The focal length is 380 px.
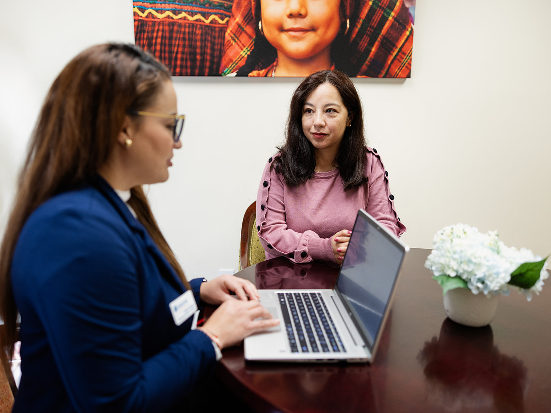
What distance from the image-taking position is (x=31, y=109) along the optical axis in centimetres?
242

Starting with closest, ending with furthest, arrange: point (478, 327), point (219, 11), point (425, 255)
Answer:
point (478, 327) < point (425, 255) < point (219, 11)

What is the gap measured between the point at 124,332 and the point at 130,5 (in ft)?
7.66

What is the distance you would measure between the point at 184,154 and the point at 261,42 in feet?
2.89

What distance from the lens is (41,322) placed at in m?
0.70

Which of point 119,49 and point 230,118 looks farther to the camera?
point 230,118

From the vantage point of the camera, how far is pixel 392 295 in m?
0.76

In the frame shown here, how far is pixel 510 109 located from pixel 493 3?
2.29 feet

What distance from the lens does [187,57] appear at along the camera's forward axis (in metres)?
2.40

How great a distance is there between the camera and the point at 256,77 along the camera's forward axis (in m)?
2.51

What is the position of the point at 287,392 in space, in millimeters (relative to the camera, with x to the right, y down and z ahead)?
(21, 349, 720)

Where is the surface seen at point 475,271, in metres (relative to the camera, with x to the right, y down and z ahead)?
(0.47, 0.15, 0.91)

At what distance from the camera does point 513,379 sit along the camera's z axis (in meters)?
0.79

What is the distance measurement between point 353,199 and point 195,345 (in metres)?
1.16

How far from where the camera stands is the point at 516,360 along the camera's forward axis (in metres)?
0.86

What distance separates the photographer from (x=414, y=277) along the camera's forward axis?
1379mm

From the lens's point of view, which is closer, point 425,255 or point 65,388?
point 65,388

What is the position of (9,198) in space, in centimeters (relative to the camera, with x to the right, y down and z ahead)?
(-175, -5, 247)

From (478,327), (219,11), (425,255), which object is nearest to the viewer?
(478,327)

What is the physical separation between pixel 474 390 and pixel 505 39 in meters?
2.61

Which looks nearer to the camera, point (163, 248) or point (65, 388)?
point (65, 388)

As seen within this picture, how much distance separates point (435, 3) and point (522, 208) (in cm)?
155

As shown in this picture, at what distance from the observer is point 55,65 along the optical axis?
239 cm
